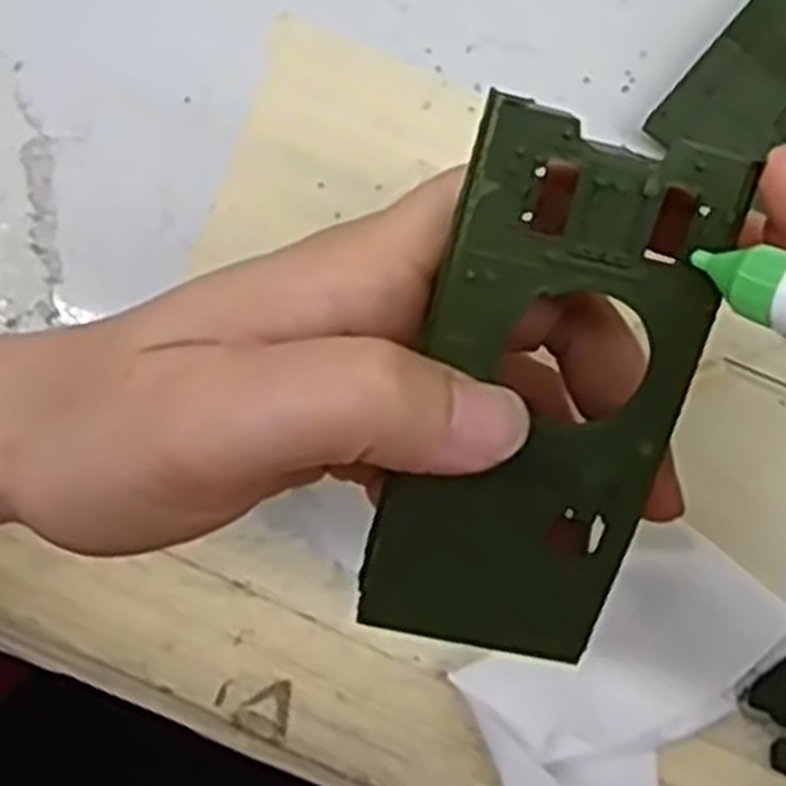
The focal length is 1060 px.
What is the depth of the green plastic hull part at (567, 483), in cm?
18.9
